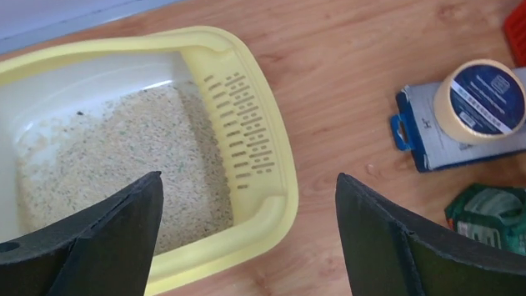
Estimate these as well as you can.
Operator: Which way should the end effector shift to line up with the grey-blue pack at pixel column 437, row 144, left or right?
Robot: I'd say right.
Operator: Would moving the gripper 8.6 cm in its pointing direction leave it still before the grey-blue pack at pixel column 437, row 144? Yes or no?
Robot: Yes.
